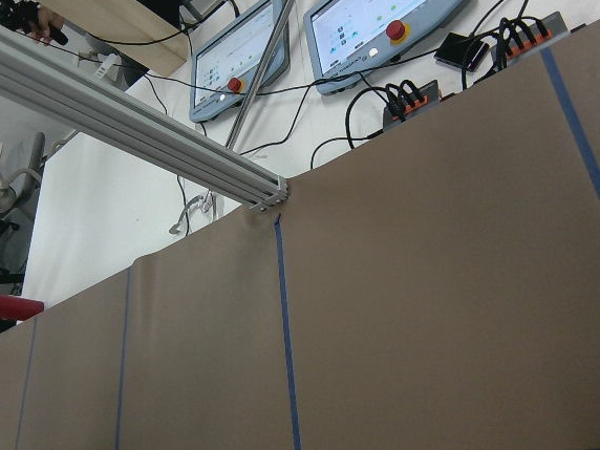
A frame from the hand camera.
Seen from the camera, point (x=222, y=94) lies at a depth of 105.7 cm.
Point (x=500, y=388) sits 46.1 cm from the camera.
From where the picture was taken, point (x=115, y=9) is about 114.7 cm away.
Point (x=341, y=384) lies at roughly 57.4 cm from the camera.
